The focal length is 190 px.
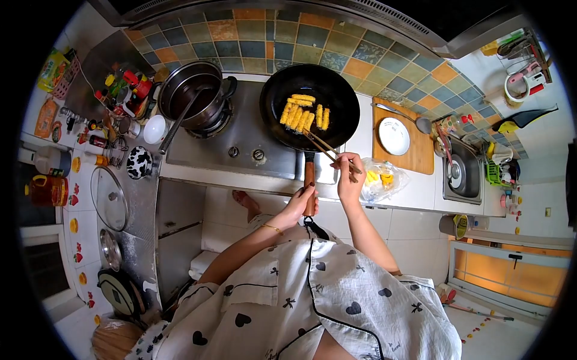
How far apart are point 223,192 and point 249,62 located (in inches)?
50.56

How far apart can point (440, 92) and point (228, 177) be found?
0.937 meters

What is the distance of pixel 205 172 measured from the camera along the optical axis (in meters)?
0.633

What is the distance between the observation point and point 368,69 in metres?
0.560

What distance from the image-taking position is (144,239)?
0.539 m

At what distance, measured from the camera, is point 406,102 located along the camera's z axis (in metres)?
0.700

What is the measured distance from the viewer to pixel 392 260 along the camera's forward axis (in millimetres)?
361

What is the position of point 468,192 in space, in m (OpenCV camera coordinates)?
(1.266, 0.058, 0.933)

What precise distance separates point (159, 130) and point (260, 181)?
0.500m

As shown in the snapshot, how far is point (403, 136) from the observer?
2.348 ft

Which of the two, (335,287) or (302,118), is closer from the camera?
(335,287)

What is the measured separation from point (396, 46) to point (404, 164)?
49.9 cm

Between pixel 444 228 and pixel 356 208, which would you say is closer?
pixel 356 208

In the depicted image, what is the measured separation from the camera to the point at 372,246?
38.5 cm

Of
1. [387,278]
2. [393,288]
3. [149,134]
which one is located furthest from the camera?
[149,134]

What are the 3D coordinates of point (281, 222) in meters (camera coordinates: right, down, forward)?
(-0.040, 0.090, 0.437)

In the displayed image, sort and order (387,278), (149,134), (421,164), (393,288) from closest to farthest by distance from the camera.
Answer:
(393,288), (387,278), (149,134), (421,164)

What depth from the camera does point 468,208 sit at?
82.3 centimetres

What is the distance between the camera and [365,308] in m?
0.200

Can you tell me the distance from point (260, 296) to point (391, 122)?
80.5 centimetres

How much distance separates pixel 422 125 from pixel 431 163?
201 millimetres

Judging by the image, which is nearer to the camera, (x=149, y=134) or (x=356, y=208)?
(x=356, y=208)

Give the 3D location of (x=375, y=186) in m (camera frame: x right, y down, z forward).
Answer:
(0.313, 0.006, 0.704)
